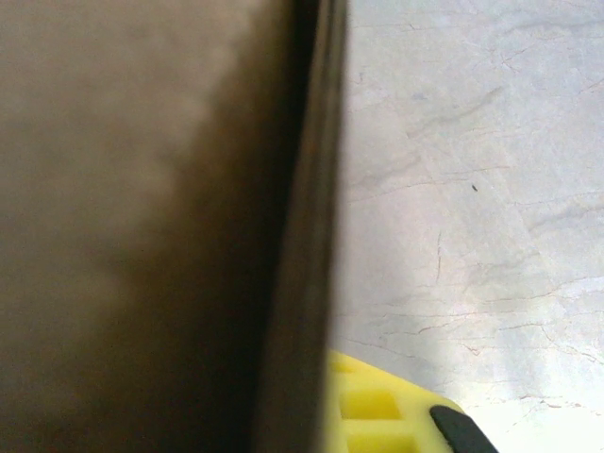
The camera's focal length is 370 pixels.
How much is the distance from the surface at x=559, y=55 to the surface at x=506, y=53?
0.049 m
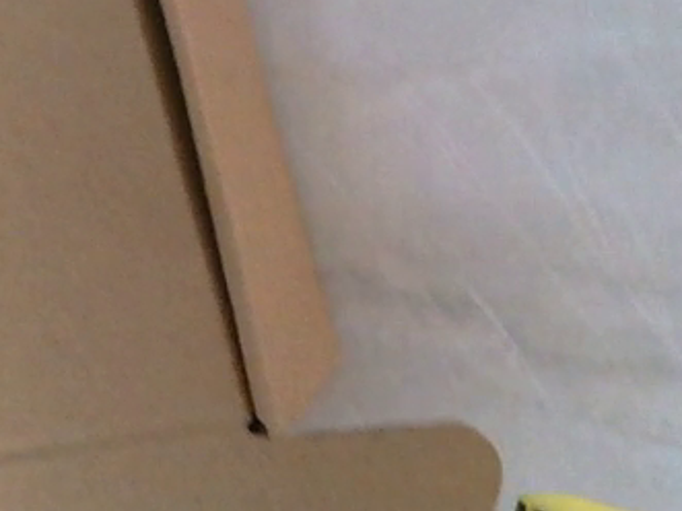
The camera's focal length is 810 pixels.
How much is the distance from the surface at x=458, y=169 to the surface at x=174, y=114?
0.057 m
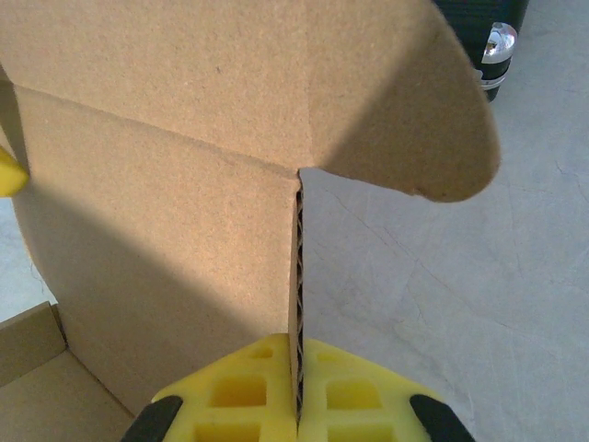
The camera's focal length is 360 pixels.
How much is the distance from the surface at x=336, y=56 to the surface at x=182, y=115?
0.050 m
